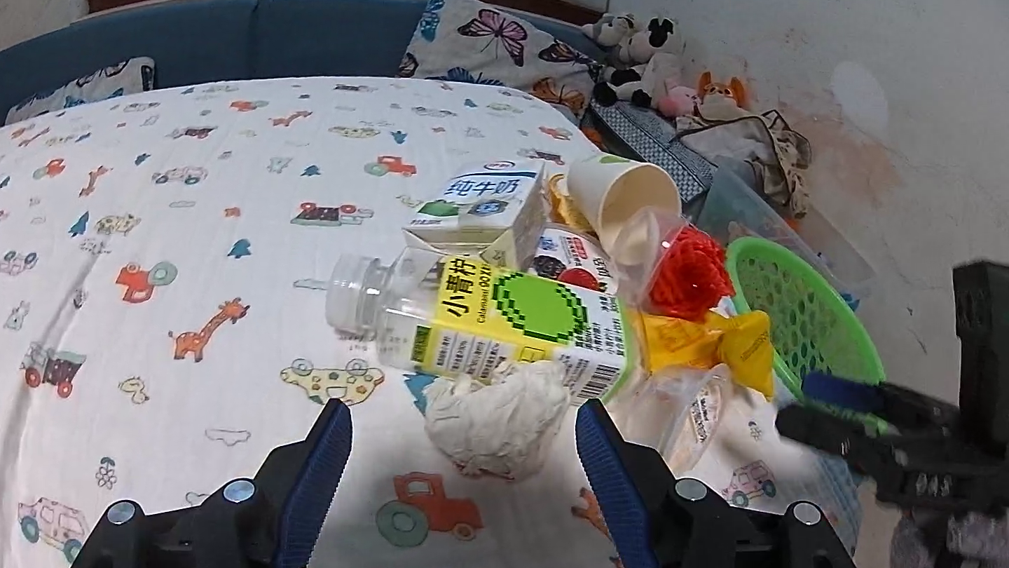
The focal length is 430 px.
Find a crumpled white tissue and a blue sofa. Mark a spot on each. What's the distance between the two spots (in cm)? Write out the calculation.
Crumpled white tissue: pixel (497, 423), depth: about 15.8 cm
Blue sofa: pixel (252, 38), depth: about 96.9 cm
Offset across the image: about 99.6 cm
Depth offset = 96.9 - 15.8 = 81.1 cm
Straight-line distance = sqrt(offset across the image^2 + depth offset^2) = sqrt(99.6^2 + 81.1^2) = 128.4 cm
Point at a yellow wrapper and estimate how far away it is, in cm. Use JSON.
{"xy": [722, 346], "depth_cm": 20.4}
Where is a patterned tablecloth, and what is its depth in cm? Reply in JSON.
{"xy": [182, 255], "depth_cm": 24.1}
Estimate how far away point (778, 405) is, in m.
0.251
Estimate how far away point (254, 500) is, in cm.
7.0
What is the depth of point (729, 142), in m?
0.934
